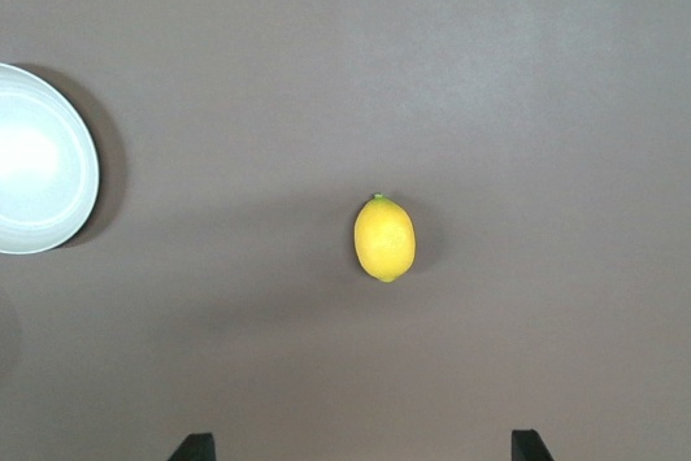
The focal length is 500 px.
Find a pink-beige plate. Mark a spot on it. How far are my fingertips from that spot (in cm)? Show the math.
Where the fingertips would meet: pixel (364, 438), depth ≈ 16.4 cm
Pink-beige plate: pixel (18, 156), depth ≈ 53.9 cm
Forward = object depth - fingertip depth = 53.9 - 16.4 = 37.5 cm
Right of the fingertips ≈ -40.0 cm
Down from the fingertips ≈ -16.7 cm
Distance = √(forward² + right² + down²) = √(37.5² + (-40.0)² + (-16.7)²) = 57.3 cm
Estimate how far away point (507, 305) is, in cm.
59.0
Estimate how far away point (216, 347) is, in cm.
60.5
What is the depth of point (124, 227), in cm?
56.7
